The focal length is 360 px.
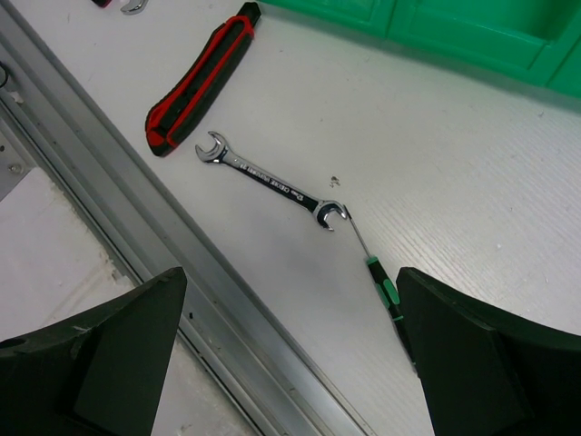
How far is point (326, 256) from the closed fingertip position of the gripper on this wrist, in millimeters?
153

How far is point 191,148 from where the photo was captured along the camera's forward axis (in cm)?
32.8

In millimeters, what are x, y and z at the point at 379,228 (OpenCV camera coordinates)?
(69, 6, 292)

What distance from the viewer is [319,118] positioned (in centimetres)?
30.8

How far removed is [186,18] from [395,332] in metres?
0.341

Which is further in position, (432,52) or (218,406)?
(218,406)

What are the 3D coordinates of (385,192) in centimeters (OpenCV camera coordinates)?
(7.4, -2.3, 29.3)

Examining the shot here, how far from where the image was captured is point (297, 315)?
300mm

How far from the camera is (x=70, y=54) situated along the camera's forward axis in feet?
1.182

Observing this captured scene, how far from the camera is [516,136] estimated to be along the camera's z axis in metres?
0.277

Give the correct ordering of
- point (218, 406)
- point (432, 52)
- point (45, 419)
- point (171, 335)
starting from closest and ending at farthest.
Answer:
point (45, 419) < point (171, 335) < point (432, 52) < point (218, 406)

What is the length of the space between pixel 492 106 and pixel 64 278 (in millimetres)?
410

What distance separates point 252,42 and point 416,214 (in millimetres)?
211

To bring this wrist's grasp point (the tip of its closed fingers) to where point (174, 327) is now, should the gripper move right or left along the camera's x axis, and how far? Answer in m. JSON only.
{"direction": "left", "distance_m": 0.044}

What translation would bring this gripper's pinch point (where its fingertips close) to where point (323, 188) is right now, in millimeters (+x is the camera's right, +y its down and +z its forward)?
(26, -50, 154)

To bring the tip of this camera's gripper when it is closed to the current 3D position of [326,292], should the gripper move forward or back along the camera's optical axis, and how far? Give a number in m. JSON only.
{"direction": "forward", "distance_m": 0.148}

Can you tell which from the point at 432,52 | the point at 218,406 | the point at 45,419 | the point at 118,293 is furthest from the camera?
the point at 118,293

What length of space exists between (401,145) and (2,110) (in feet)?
1.347

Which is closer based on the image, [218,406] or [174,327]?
[174,327]

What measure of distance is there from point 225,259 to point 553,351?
277 millimetres

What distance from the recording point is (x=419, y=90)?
29.3cm

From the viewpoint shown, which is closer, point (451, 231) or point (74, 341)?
point (74, 341)

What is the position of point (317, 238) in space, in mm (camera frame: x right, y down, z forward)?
(19, 15, 301)

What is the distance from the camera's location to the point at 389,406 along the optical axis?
0.922ft

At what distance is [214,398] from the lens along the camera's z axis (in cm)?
30.6

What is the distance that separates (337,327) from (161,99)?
0.863 feet

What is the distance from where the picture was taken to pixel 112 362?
0.090 meters
